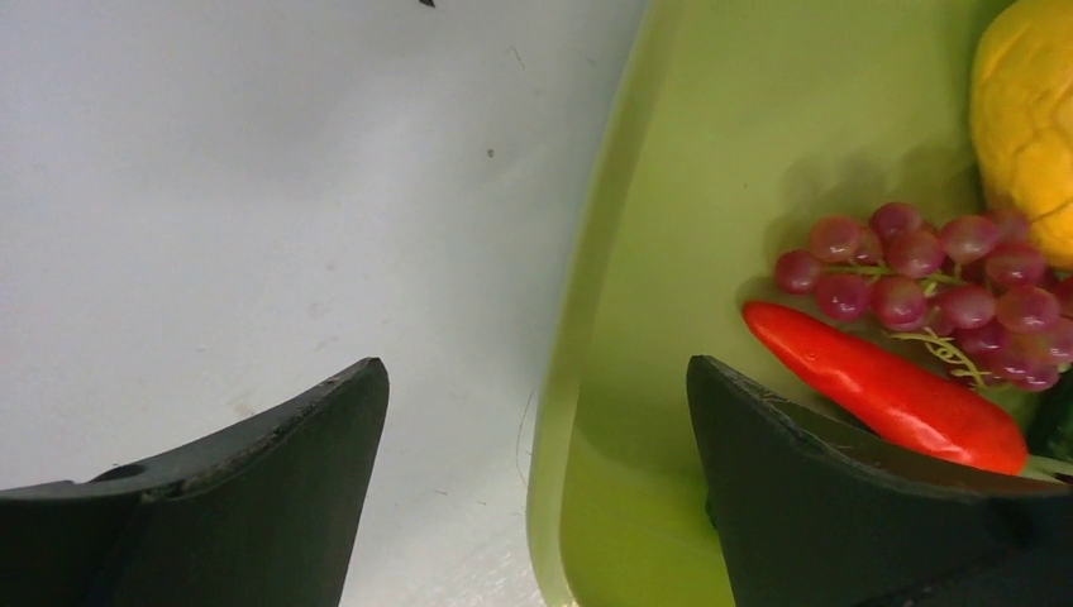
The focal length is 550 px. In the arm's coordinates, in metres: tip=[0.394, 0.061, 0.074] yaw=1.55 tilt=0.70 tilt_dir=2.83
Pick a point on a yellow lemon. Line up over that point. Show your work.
Yellow lemon: at (1023, 66)
Going straight down, the gripper lands at: (498, 323)
Gap right in the picture ~ 0.186 m
Gap up in the picture ~ 0.093 m
Picture right, in the arm's axes = (cos(yaw), sin(yaw)) = (cos(1.55), sin(1.55)) = (0.021, 1.000)
Picture up, in the arm's axes = (-sin(yaw), cos(yaw)) = (-1.000, 0.021)
Move = gap right * picture right + gap up * picture up = 0.186 * (0.021, 1.000) + 0.093 * (-1.000, 0.021) = (-0.089, 0.188) m
Goal = tip + move = (0.394, 0.061) + (-0.089, 0.188) = (0.305, 0.249) m
Length of the move = sqrt((-0.089)**2 + 0.188**2) = 0.208 m
Lined up before the move (within 0.02 m)? 0.208 >= 0.02, so no
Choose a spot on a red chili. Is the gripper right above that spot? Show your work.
Red chili: at (921, 411)
Going straight down, the gripper lands at: (498, 323)
Gap right in the picture ~ 0.167 m
Gap up in the picture ~ -0.039 m
Picture right, in the arm's axes = (cos(yaw), sin(yaw)) = (cos(1.55), sin(1.55)) = (0.021, 1.000)
Picture up, in the arm's axes = (-sin(yaw), cos(yaw)) = (-1.000, 0.021)
Move = gap right * picture right + gap up * picture up = 0.167 * (0.021, 1.000) + (-0.039) * (-1.000, 0.021) = (0.043, 0.166) m
Goal = tip + move = (0.394, 0.061) + (0.043, 0.166) = (0.437, 0.227) m
Length of the move = sqrt(0.043**2 + 0.166**2) = 0.171 m
Lined up (within 0.02 m)? 0.171 >= 0.02, so no
